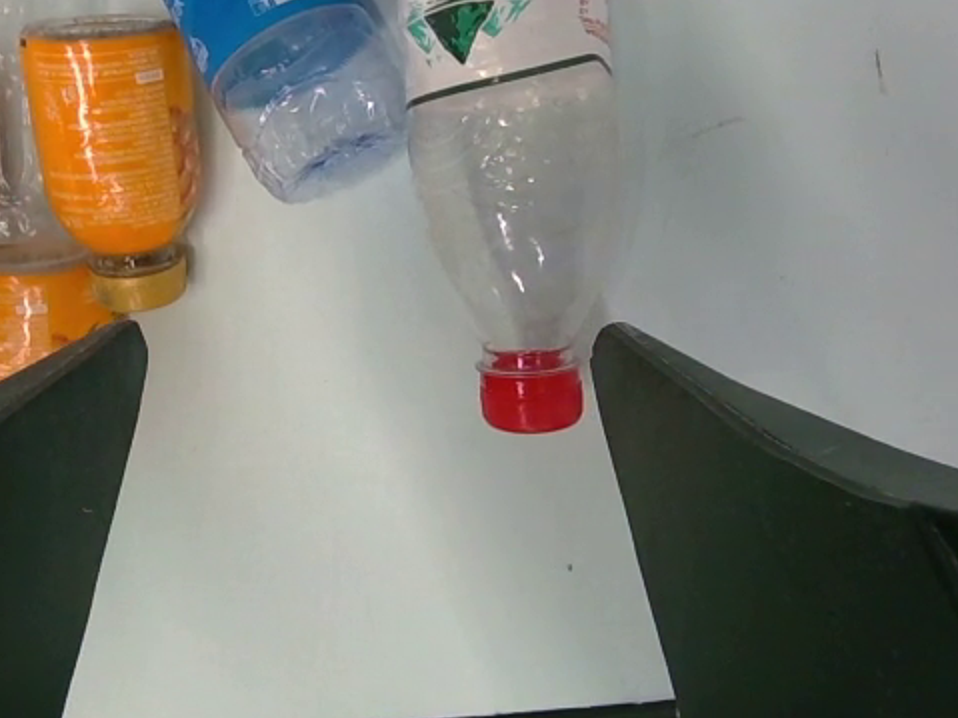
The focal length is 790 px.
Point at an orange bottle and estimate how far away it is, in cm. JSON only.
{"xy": [109, 79], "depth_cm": 28.0}
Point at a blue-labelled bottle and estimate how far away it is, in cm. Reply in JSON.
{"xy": [295, 63], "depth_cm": 24.8}
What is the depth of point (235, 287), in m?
0.340
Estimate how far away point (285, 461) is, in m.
0.337
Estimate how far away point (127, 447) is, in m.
0.143
